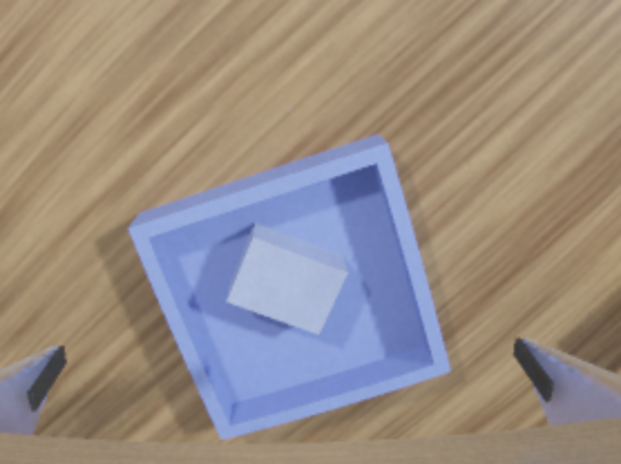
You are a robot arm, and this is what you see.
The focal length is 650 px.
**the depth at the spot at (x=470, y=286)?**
Approx. 26.1 centimetres.

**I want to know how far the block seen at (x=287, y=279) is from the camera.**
Approx. 23.3 centimetres.

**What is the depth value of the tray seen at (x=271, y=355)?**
Approx. 26.2 centimetres.

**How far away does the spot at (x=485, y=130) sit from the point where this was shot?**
Approx. 24.2 centimetres.

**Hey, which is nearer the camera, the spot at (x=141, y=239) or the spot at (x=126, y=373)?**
The spot at (x=141, y=239).

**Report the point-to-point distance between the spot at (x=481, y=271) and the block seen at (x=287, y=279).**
Approx. 8.3 centimetres.

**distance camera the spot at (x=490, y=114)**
Approx. 24.0 centimetres.

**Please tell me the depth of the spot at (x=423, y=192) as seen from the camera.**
Approx. 24.8 centimetres.

